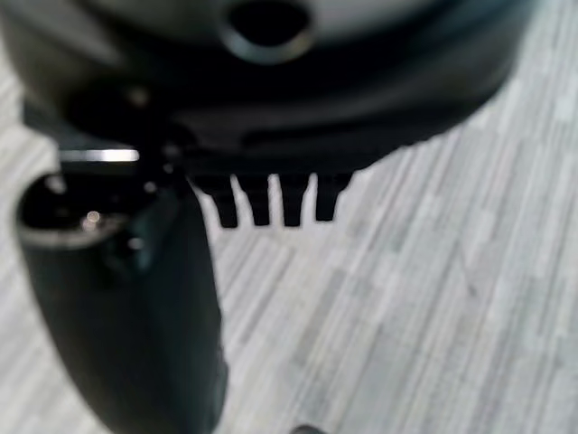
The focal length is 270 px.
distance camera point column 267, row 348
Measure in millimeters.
612 millimeters

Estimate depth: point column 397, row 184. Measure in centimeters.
71.6 centimeters

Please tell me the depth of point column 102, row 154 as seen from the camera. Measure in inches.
2.4 inches

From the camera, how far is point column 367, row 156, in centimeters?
7.0 centimeters

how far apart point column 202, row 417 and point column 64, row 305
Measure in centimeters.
6.4 centimeters

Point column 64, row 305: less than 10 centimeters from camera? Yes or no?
yes

